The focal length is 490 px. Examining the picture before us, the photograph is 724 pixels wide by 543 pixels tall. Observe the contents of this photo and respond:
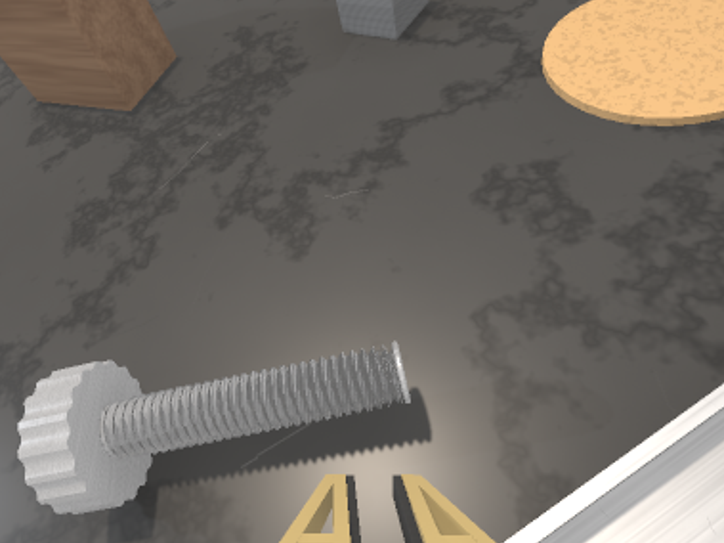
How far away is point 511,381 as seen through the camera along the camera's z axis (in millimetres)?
167

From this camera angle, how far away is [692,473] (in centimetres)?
14.0

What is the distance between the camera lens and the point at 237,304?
205mm

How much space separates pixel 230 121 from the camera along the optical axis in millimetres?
283

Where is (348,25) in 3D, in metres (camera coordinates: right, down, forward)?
(-0.009, -0.147, 0.305)

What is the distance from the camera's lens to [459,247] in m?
0.202

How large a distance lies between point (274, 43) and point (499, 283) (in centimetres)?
22.9

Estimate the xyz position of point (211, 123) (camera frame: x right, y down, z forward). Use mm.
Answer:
(-88, -86, 285)

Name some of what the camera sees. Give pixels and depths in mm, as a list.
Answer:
- coaster [671,54]: 238 mm
- bolt [107,431]: 146 mm

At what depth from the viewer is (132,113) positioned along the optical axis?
308 millimetres

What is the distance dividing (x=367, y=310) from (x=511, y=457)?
0.073 meters

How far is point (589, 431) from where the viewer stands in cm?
15.3

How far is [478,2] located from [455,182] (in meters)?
0.142

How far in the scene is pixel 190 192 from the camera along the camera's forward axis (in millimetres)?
254
